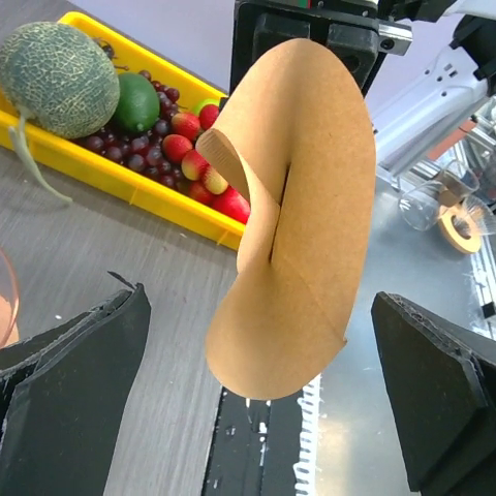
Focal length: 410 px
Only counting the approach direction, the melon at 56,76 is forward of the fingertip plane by 306mm.
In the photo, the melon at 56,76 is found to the left of the gripper.
